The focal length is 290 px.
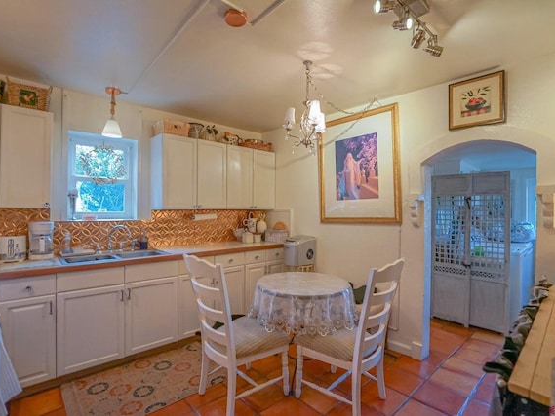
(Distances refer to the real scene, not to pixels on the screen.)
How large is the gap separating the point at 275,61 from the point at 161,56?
0.82m

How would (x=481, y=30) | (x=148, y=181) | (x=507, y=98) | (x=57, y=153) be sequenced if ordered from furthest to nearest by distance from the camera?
(x=148, y=181) > (x=57, y=153) > (x=507, y=98) > (x=481, y=30)

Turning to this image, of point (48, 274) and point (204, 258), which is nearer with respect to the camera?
point (48, 274)

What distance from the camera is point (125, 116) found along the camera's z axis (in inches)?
121

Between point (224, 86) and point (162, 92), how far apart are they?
0.63 m

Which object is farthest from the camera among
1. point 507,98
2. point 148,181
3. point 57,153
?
point 148,181

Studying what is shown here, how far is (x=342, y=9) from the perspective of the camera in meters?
1.57

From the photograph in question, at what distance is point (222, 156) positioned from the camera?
355 cm

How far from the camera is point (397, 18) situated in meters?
1.64

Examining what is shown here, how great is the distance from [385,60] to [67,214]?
3.08 metres

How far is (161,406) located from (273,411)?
0.77 m

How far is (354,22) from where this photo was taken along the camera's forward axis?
5.51ft

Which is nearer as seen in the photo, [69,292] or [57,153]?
[69,292]

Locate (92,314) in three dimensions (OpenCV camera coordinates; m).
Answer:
(-1.48, 0.85, 2.36)

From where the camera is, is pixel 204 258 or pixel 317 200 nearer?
pixel 204 258

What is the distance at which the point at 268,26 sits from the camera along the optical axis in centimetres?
175

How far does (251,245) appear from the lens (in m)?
3.42

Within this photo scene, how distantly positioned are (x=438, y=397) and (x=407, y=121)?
229 cm

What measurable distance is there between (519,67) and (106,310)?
3.72 meters

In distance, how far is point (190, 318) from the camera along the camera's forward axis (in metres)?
2.90

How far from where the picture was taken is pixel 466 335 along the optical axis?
3147 mm

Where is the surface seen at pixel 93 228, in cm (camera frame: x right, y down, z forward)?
(-182, 20, 292)

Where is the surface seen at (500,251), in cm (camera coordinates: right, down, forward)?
(254, 50, 324)
